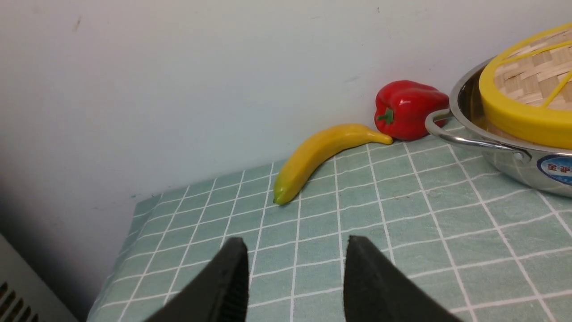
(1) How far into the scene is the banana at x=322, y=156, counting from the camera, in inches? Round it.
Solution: About 21in
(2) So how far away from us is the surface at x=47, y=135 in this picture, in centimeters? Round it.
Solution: About 57cm
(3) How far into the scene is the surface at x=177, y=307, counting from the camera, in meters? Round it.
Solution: About 0.08m
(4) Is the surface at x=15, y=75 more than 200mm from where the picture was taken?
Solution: Yes
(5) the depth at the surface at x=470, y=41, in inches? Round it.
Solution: About 20in
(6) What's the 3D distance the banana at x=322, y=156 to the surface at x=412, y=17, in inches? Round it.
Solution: About 8in
